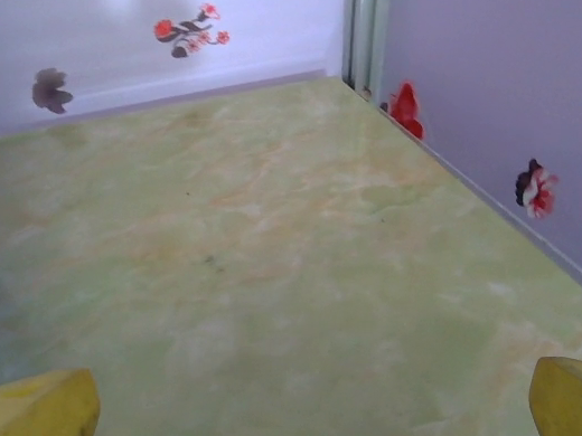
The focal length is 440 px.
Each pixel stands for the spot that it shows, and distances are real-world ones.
Determine the distance from the spot at (x=494, y=305) to the spot at (x=21, y=46).
=> Roughly 41.1 cm
Camera distance of the spot at (x=302, y=329)?
=> Roughly 22.3 cm
Please report the distance between the lens and the spot at (x=494, y=305).
=> Roughly 22.9 cm
Now find how far the spot at (x=111, y=403) is from the spot at (x=391, y=228).
=> Roughly 18.3 cm
Where along the depth axis is the spot at (x=391, y=228), counting from the camera?
=> Roughly 27.8 cm
Distance between the spot at (x=523, y=305) and the spot at (x=302, y=329) please
=> Roughly 11.9 cm
Estimate the camera's range to the spot at (x=562, y=330).
=> Roughly 21.6 cm
